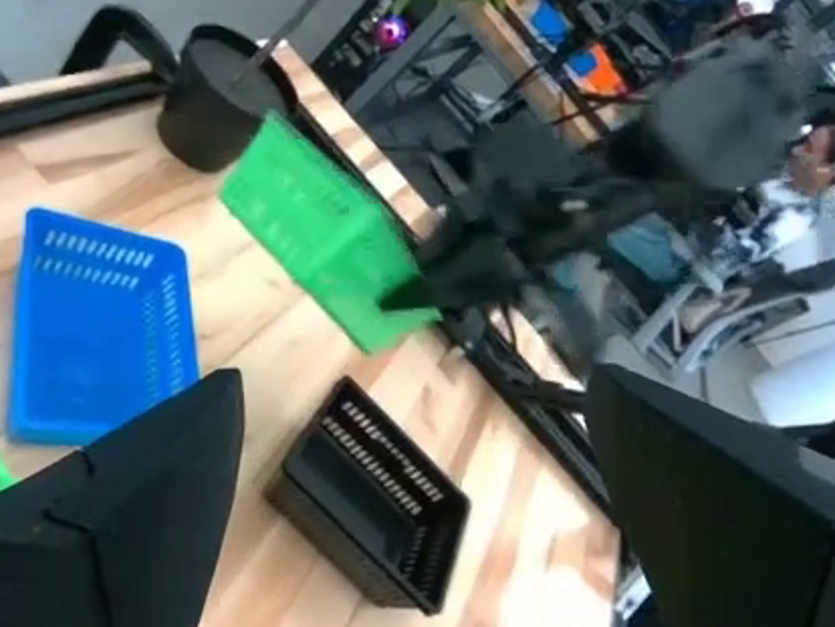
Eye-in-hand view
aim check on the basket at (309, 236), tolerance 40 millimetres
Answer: nope
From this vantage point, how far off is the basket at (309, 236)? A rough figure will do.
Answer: about 390 millimetres
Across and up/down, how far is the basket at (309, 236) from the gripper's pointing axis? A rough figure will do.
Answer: left: 38 millimetres and down: 52 millimetres
